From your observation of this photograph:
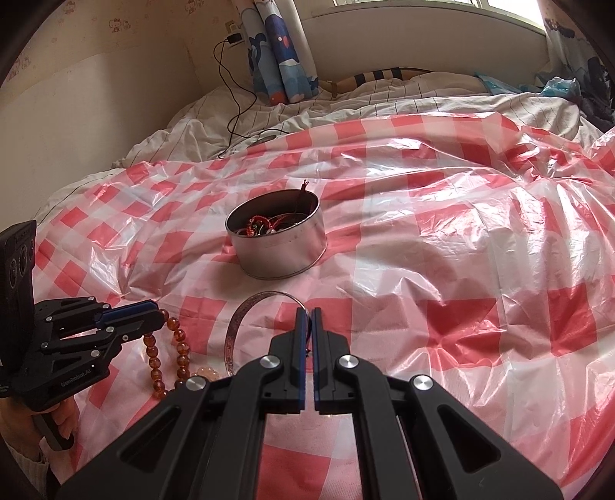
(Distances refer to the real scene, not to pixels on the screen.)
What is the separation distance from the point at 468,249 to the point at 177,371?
0.261 m

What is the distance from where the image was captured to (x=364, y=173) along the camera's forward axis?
315 mm

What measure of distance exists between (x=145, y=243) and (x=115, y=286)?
9.4 cm

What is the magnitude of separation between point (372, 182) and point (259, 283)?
192mm

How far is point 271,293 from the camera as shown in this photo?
0.650 ft

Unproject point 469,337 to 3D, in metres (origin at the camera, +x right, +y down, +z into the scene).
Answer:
(0.109, 0.053, 0.127)

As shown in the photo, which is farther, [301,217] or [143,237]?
[143,237]

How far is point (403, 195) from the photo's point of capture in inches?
10.44

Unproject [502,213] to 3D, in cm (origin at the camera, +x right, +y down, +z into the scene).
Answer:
(18.2, -4.2, 16.4)

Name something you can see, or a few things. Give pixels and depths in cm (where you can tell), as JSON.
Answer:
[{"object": "tin", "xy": [279, 240], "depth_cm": 19.9}, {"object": "thin silver bangle", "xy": [235, 326]}]

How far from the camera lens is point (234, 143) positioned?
2.197ft

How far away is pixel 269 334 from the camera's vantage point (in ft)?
0.540

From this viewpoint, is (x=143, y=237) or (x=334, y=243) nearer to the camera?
(x=334, y=243)

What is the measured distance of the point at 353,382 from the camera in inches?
2.78

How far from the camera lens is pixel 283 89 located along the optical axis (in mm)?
685

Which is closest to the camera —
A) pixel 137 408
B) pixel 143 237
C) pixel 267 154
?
pixel 137 408

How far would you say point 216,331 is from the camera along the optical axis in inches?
7.15

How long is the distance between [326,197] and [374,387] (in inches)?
10.07
